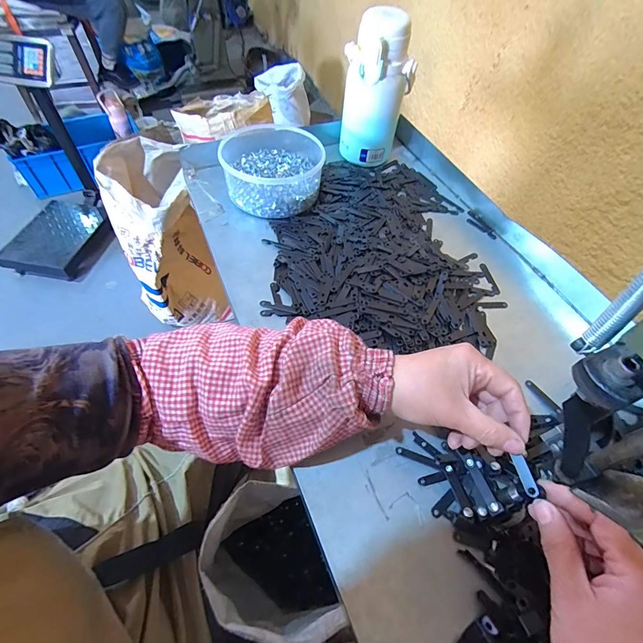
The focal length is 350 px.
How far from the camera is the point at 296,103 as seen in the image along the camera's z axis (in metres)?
2.077

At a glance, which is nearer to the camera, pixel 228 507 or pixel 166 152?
pixel 228 507

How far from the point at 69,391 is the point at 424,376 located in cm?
25.8

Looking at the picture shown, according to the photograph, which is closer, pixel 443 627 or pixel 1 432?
pixel 1 432

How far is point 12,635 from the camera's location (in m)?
0.190

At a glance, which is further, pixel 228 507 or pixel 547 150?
pixel 547 150

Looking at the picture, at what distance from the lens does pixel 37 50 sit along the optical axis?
45.89 inches

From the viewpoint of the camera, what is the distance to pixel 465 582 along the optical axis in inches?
10.92

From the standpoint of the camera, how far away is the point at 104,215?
1665 mm

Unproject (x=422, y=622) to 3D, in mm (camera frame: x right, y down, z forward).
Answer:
(75, 223, 262)

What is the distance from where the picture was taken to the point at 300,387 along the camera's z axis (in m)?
0.289

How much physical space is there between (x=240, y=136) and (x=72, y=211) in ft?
4.892

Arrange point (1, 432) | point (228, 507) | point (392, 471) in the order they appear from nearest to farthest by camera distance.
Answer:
1. point (1, 432)
2. point (392, 471)
3. point (228, 507)

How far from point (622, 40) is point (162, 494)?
1.458 meters

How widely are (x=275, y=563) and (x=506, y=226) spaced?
2.330 feet

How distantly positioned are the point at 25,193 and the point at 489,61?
2.129 m

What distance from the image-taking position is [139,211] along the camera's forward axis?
959 millimetres

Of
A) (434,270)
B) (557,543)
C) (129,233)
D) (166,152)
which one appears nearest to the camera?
(557,543)

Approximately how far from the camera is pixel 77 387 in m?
0.250

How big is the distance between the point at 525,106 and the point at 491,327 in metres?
1.164

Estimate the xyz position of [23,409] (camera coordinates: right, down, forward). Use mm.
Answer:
(-186, 55, 221)

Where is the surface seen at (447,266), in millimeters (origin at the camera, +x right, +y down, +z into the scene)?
(167, -73, 466)

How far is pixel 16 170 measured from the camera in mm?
1650
